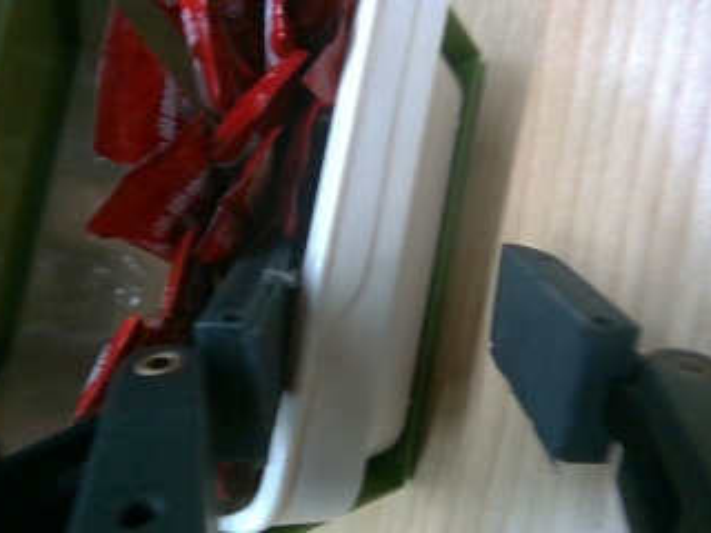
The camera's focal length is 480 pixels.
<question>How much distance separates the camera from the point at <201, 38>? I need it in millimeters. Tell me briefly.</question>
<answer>The distance from the camera to the point at <201, 38> is 97 mm.</answer>
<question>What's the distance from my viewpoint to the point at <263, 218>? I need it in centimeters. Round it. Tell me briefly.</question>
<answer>The depth of the point at <263, 218> is 9 cm.</answer>
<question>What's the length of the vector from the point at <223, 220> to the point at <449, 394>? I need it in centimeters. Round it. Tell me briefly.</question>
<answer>The point at <449, 394> lies at a distance from the point at <223, 220> of about 9 cm.</answer>
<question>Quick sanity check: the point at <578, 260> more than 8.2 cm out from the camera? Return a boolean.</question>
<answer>true</answer>
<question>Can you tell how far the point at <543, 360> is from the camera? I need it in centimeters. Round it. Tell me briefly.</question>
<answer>Measured from the camera, the point at <543, 360> is 8 cm away.</answer>
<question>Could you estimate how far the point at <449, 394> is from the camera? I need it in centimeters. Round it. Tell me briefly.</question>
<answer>The z-distance from the camera to the point at <449, 394> is 14 cm.</answer>
